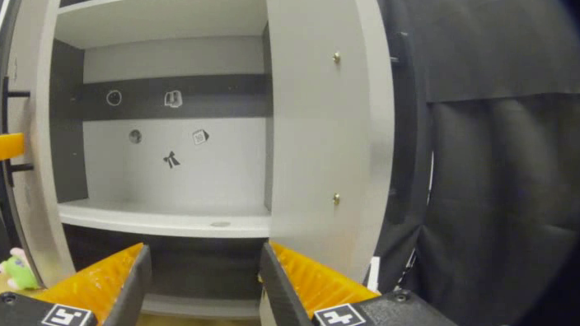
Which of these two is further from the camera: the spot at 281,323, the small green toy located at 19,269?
small green toy located at 19,269
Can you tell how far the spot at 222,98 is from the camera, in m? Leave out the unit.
0.585
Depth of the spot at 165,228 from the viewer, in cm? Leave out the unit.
40.4
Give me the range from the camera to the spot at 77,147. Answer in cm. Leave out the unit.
49.8
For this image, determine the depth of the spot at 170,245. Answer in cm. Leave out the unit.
61.7
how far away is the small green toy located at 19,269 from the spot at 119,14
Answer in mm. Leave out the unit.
821
